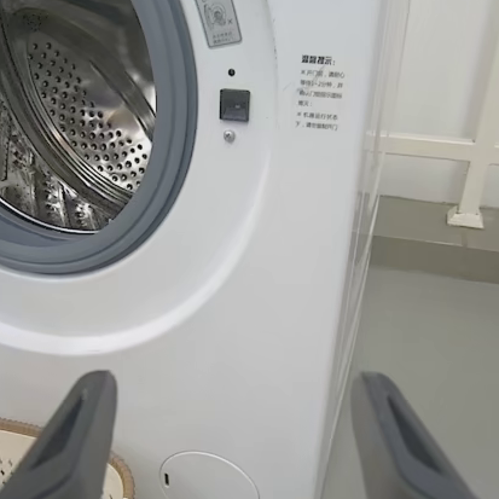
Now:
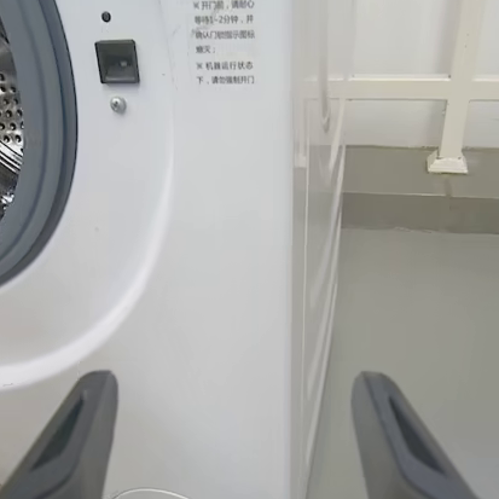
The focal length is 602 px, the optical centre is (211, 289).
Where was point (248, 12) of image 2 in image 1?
[339, 81]
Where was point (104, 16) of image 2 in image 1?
[230, 71]
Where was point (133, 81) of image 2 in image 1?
[243, 120]
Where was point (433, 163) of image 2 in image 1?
[452, 217]
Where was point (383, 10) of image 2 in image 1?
[419, 76]
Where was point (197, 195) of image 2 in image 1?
[280, 208]
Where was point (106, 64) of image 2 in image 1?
[225, 106]
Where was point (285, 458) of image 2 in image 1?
[318, 431]
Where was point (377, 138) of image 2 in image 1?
[405, 190]
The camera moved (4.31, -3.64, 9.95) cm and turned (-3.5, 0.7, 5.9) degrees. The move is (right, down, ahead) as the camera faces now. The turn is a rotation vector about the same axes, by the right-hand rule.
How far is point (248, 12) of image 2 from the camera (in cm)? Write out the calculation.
Match in image 1: (339, 81)
Lens distortion: small
Without the rotation = (339, 81) rotated by (3.5, -0.7, -5.9) degrees = (310, 27)
Disparity in x = 310 − 248 = 62 px
Pixels from centre = 310 − 211 = 99 px
Depth = (focal length × move right − pixels from centre × move ahead) ÷ disparity = (602 × 4.31 − 99 × 9.95) ÷ 62 = (2594.62 − 985.05) ÷ 62 = 1609.57 ÷ 62 = 26.0 cm
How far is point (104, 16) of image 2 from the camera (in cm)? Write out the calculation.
Match in image 1: (230, 71)
Lens distortion: small
Without the rotation = (230, 71) rotated by (3.5, -0.7, -5.9) degrees = (198, 28)
Disparity in x = 198 − 104 = 94 px
Pixels from centre = 198 − 211 = -13 px
Depth = (focal length × move right − pixels from centre × move ahead) ÷ disparity = (602 × 4.31 − (-13) × 9.95) ÷ 94 = (2594.62 − (-129.35)) ÷ 94 = 2723.97 ÷ 94 = 29.0 cm
